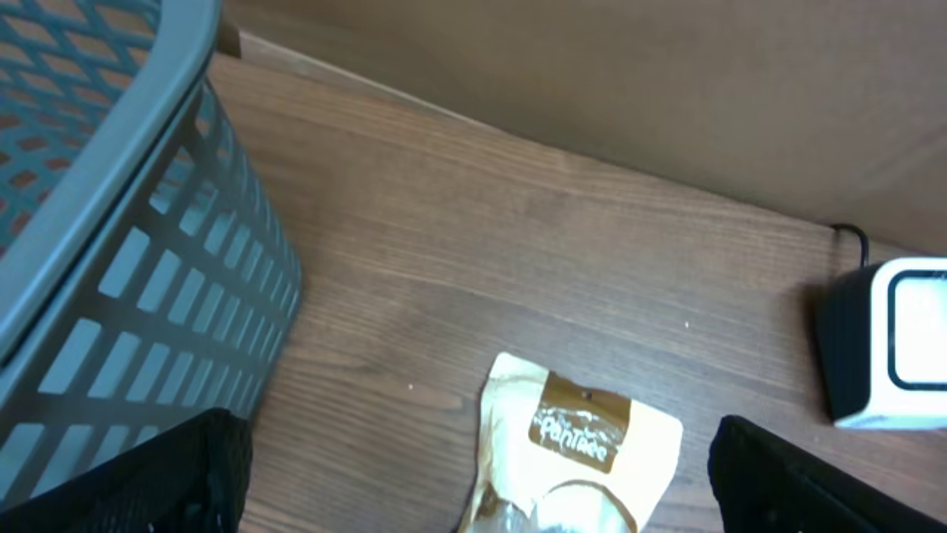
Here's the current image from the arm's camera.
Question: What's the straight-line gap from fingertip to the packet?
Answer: 295 millimeters, roughly.

